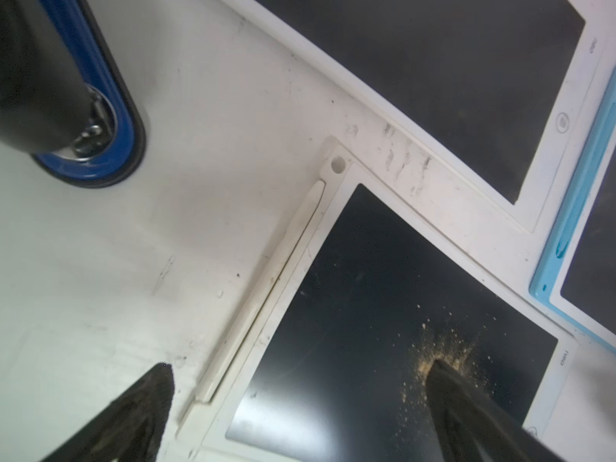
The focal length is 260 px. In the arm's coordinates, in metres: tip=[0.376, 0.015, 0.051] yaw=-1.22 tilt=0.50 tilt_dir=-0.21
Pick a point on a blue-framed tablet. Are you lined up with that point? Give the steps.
Blue-framed tablet: at (604, 276)
Spot straight below the gripper: (278, 325)
Offset right in the image ≈ 0.267 m
Offset up in the image ≈ 0.008 m
Image right, in the arm's axes = (cos(yaw), sin(yaw)) = (cos(-1.22), sin(-1.22)) = (0.344, -0.939)
Image up, in the arm's axes = (-sin(yaw), cos(yaw)) = (0.939, 0.344)
Move = offset right × image right + offset up × image up = 0.267 × (0.344, -0.939) + 0.008 × (0.939, 0.344) = (0.099, -0.248) m
Target = tip + move = (0.376, 0.015) + (0.099, -0.248) = (0.475, -0.233) m
Length of the move = √(0.099² + (-0.248)²) = 0.267 m
Lined up (within 0.02 m)? 0.267 ≥ 0.02, so no
